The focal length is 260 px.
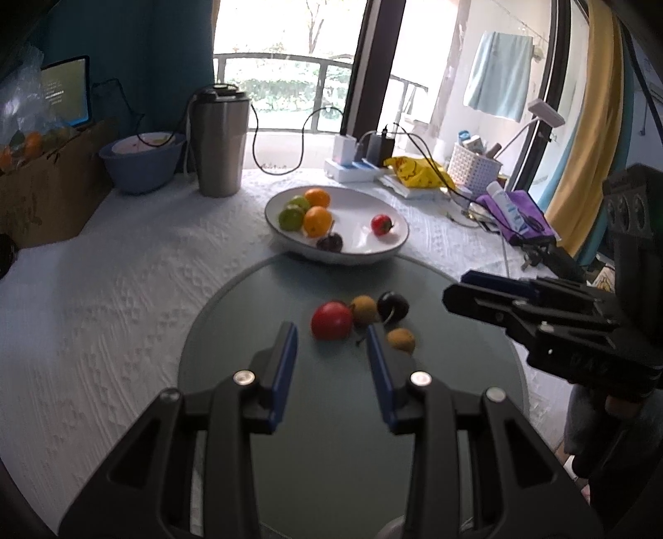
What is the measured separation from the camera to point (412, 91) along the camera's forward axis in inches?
67.68

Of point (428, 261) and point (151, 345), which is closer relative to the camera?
point (151, 345)

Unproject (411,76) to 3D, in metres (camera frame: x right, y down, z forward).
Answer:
(0.684, -1.580, 1.582)

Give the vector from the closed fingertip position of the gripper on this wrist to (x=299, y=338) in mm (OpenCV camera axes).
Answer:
(-23, 22, 65)

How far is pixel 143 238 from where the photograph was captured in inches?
9.88

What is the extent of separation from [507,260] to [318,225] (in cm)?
31.7

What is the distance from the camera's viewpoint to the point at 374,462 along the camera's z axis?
0.416 feet

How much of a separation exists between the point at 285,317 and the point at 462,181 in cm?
50.4

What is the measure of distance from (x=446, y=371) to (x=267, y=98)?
2.009 m

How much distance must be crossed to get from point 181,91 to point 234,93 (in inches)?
4.88

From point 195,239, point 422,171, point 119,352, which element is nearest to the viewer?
point 119,352

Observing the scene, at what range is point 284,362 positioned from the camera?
88 mm

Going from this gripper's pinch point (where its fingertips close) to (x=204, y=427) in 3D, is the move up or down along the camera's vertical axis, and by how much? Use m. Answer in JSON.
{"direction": "down", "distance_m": 0.017}

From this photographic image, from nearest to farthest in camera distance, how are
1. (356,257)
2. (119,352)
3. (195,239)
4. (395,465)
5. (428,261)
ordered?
(395,465) < (119,352) < (356,257) < (195,239) < (428,261)

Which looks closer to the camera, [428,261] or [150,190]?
[428,261]

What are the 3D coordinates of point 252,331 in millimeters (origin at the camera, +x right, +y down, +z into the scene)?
(-60, 51, 193)

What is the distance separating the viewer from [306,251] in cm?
24.1

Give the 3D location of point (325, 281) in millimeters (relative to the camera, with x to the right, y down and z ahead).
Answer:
(-3, 14, 250)

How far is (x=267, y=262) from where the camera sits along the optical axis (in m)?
0.258

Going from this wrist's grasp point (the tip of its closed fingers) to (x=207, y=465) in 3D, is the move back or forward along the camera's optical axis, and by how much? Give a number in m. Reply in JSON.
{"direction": "back", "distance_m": 0.089}

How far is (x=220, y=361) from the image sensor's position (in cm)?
16.6

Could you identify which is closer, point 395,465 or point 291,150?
point 395,465

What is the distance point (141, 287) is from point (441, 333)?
0.293m

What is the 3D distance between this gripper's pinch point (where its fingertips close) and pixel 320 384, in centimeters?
6.2

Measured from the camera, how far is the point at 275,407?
0.236 feet

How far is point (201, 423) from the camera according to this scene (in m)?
0.063

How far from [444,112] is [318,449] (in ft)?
8.048
